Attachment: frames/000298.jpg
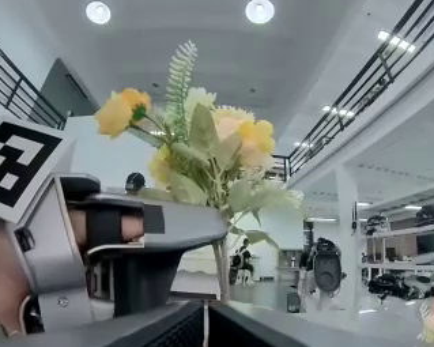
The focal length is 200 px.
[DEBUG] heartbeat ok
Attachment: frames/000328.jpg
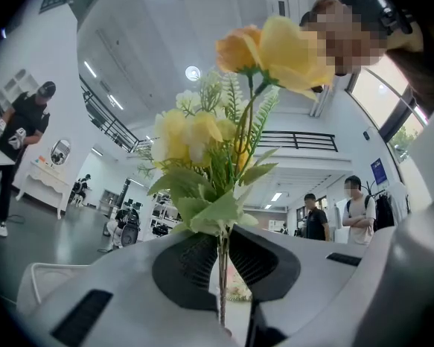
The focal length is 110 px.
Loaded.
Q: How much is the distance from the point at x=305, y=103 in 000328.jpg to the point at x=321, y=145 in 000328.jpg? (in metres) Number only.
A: 1.7
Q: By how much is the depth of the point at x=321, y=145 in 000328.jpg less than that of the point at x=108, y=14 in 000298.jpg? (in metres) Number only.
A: 0.6
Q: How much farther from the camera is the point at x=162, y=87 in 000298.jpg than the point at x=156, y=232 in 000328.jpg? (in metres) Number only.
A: 3.2
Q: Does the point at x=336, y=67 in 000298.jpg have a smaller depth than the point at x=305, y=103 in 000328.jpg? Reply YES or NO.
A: NO
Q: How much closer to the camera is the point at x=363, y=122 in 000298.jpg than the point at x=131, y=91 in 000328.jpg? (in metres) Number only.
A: 1.3
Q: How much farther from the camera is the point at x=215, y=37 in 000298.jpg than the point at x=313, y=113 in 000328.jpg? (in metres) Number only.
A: 1.5
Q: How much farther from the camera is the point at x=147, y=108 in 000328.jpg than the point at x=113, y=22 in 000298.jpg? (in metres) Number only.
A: 0.7
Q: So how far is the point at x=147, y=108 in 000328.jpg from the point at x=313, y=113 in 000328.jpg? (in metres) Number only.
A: 6.8
